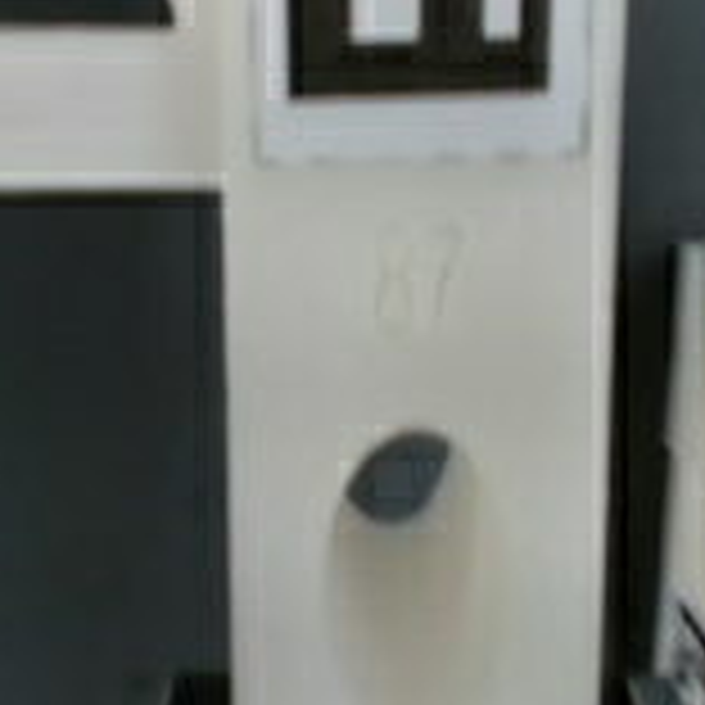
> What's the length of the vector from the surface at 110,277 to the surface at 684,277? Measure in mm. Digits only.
139
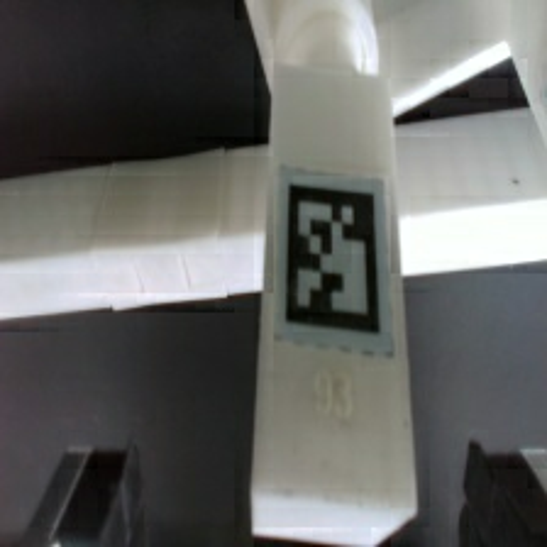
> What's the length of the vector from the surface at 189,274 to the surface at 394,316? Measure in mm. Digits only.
98
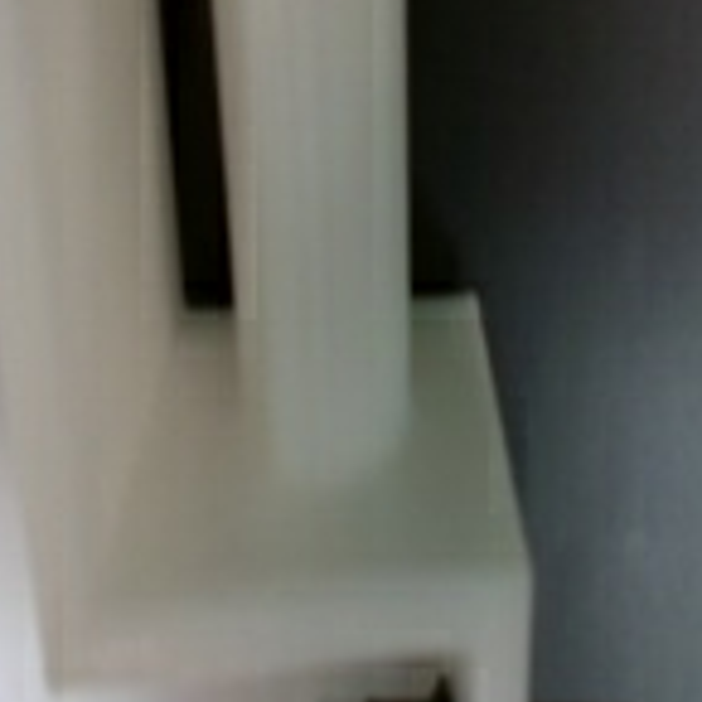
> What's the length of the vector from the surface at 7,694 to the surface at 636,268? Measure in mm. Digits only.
77
